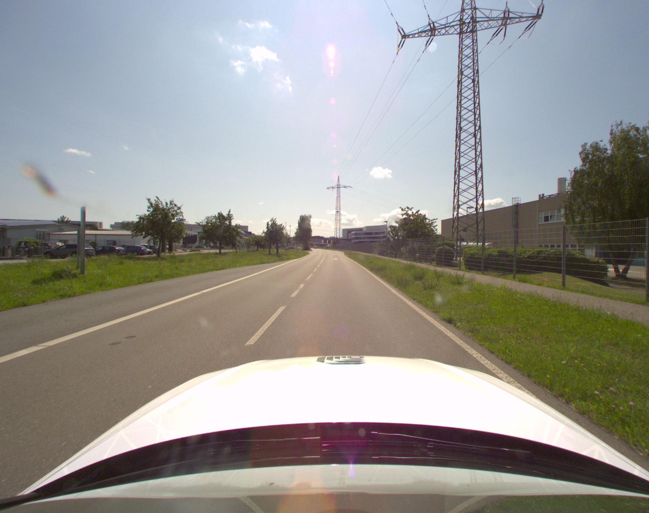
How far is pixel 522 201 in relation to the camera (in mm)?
52788

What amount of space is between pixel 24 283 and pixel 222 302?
8050 millimetres

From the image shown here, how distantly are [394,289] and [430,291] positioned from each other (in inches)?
56.6

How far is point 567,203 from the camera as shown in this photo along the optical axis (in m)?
19.1

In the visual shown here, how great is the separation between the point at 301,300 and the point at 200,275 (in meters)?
10.7

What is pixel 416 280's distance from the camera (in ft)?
38.9

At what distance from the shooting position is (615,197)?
16.1m

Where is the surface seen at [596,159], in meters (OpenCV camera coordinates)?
(16.86, -5.93, 17.14)

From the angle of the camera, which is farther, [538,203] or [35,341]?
[538,203]

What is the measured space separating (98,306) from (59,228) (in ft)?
250

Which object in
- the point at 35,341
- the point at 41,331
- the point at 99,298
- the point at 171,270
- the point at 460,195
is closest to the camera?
the point at 35,341

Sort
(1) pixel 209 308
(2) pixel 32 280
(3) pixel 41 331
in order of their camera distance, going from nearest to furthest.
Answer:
(3) pixel 41 331
(1) pixel 209 308
(2) pixel 32 280

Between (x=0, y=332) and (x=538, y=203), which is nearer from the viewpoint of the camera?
(x=0, y=332)

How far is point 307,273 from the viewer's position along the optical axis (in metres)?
17.4

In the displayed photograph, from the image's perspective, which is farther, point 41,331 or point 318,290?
point 318,290

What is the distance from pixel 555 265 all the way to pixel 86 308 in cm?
1980

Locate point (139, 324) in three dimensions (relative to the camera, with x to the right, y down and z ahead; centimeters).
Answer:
(-373, 135, 613)

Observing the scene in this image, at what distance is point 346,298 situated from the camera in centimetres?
865

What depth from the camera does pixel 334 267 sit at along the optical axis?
2123 cm

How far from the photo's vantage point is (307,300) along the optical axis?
844cm

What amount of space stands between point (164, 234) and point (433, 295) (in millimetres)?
24484

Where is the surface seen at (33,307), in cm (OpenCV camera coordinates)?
(-790, 137, 835)

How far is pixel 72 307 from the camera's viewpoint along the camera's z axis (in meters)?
8.23
